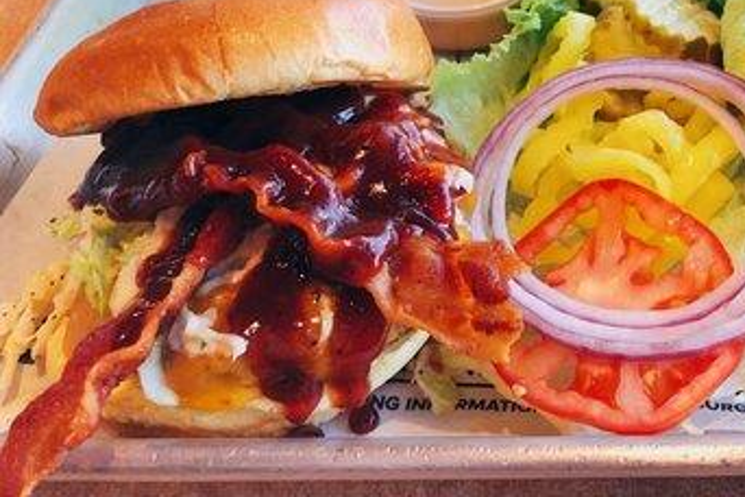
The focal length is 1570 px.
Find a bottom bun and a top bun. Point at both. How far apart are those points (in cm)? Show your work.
Bottom bun: pixel (245, 415), depth ≈ 39.4 cm
Top bun: pixel (236, 51), depth ≈ 40.7 cm
Offset across the image ≈ 9.2 cm
Depth offset = 40.7 - 39.4 = 1.3 cm
Straight-line distance = √(offset across the image² + depth offset²) = √(9.2² + 1.3²) = 9.3 cm
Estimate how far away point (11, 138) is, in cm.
48.6
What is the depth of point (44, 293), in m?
0.43
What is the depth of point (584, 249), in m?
0.44
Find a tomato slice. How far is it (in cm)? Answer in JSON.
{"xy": [621, 286], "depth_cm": 42.8}
